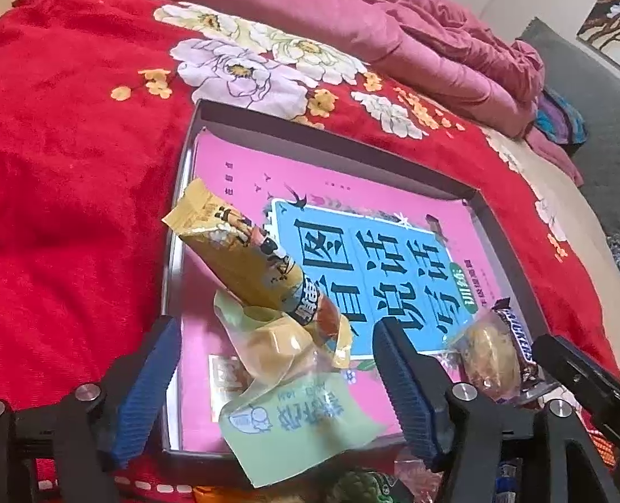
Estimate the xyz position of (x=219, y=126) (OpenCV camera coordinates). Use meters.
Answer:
(-0.067, -0.094, 0.244)

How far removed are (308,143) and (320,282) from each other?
12.5 centimetres

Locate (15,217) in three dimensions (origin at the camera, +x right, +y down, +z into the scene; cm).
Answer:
(-15.9, -1.6, 13.9)

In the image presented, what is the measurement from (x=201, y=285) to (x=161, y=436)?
88 millimetres

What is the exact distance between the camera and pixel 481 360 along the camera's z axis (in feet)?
0.671

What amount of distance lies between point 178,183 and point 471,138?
49.9 cm

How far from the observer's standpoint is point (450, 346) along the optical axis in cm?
22.9

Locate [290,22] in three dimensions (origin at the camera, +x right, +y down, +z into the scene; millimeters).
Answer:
(-24, -366, 473)

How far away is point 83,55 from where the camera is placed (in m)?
0.234

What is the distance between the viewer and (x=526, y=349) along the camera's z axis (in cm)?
24.0

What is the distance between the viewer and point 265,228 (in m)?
0.220

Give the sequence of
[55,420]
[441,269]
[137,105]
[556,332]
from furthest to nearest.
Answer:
[556,332] > [441,269] > [137,105] > [55,420]

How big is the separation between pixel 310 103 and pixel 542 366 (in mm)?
305

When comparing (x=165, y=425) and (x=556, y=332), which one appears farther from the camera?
(x=556, y=332)

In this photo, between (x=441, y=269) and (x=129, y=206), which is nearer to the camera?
(x=129, y=206)

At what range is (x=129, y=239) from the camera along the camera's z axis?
0.547ft

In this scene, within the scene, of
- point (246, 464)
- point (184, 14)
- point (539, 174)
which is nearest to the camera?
point (246, 464)

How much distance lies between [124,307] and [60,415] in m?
0.096

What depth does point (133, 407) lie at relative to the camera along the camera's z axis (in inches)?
2.83

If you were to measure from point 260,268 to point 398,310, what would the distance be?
0.381 feet

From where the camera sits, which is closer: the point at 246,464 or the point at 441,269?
the point at 246,464

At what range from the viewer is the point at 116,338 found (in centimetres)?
13.7

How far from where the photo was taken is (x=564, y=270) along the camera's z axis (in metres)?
0.405
